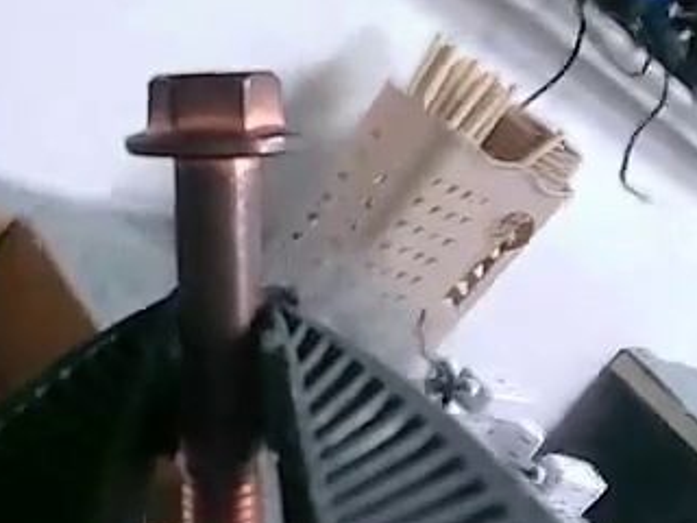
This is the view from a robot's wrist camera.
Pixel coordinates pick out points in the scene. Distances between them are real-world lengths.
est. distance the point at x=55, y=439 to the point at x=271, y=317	3.4 cm
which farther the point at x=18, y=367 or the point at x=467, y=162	The point at x=467, y=162
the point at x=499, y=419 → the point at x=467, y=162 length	15.8 cm
